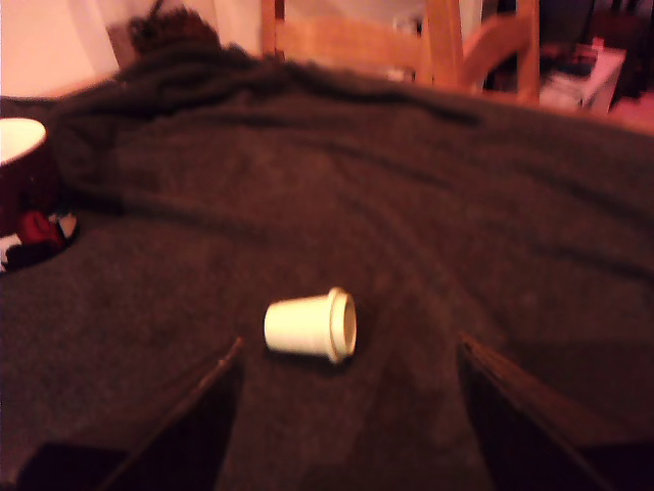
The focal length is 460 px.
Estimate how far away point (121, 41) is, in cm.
66.2
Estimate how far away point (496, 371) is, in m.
0.104
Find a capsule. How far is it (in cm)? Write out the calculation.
Position in the image: (311, 325)
Edge pixels: (263, 326), (356, 326)
Size in the image = 356 - 263 = 93 px
True size ≈ 4.9 cm
Distance = focal length * true size / size in the image = 460 * 4.9 / 93 = 24.2 cm
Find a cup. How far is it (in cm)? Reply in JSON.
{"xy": [26, 169], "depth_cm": 29.4}
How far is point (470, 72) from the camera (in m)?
0.611
